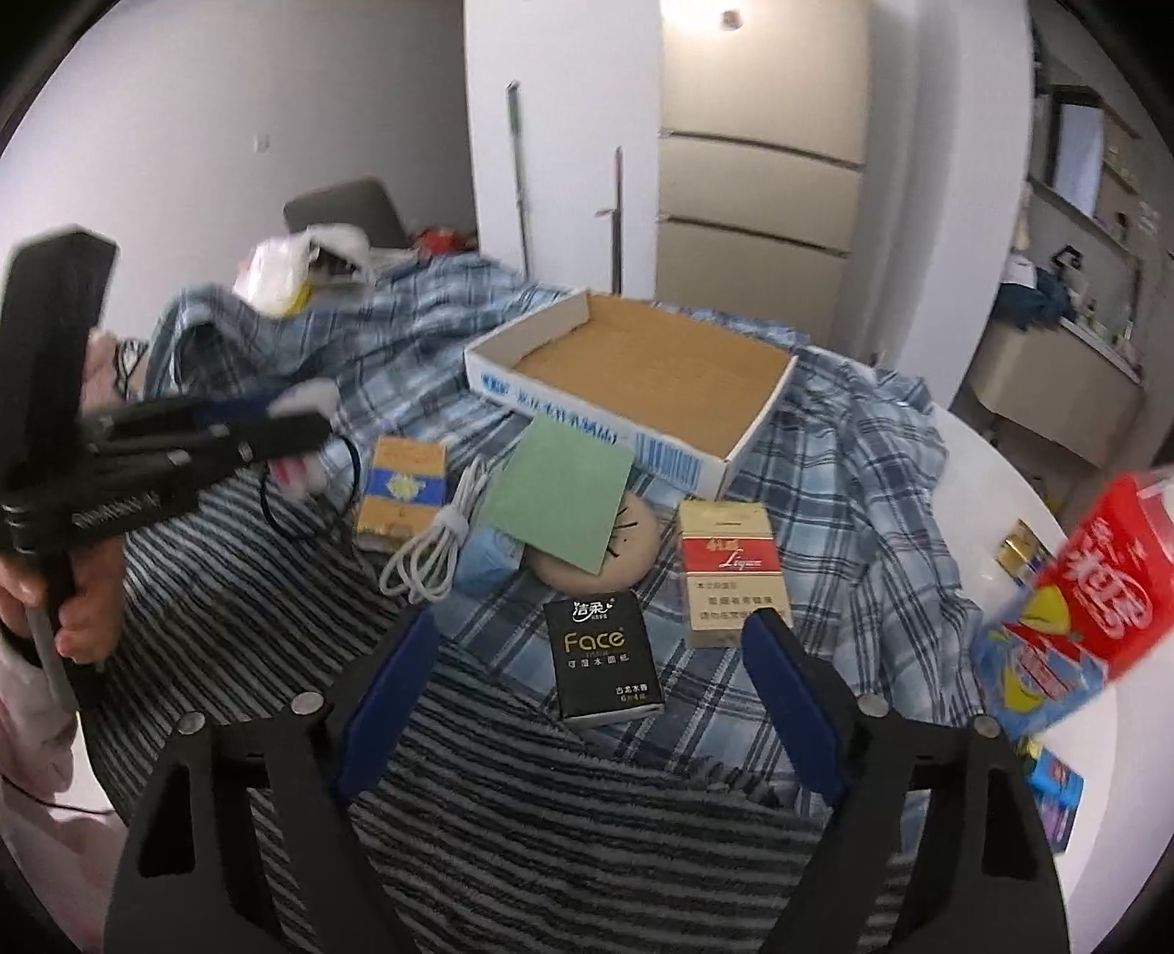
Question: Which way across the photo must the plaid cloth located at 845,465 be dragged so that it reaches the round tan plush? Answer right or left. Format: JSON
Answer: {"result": "left"}

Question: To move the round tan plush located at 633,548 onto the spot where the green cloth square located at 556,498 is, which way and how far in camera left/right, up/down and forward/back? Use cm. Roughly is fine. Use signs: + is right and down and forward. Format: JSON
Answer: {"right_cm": -4, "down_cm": -3, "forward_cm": 0}

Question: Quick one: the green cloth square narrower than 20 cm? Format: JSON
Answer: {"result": true}

